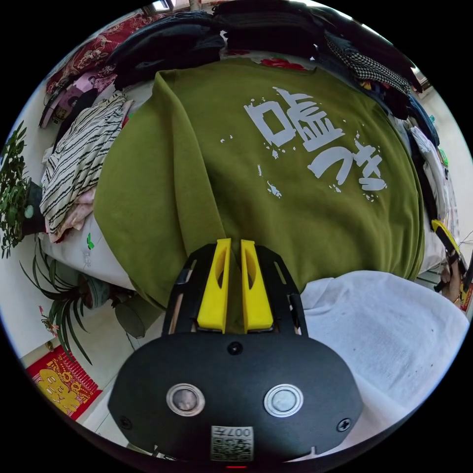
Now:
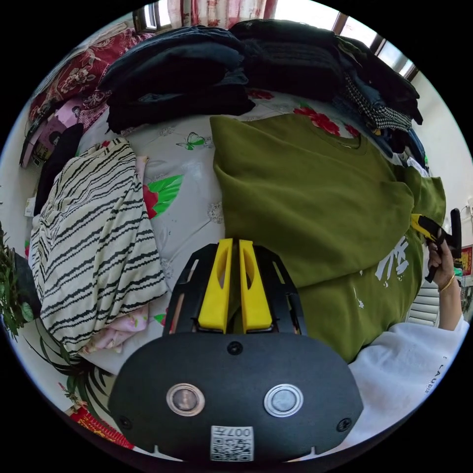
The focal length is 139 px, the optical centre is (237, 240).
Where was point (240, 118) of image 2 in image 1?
[202, 68]
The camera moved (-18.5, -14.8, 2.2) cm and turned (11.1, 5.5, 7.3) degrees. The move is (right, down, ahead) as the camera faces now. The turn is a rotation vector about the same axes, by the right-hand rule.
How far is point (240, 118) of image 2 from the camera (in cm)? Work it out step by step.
In image 1: (202, 68)
Lens distortion: too large to triangulate
Depth by eye ≈ 24.2 cm
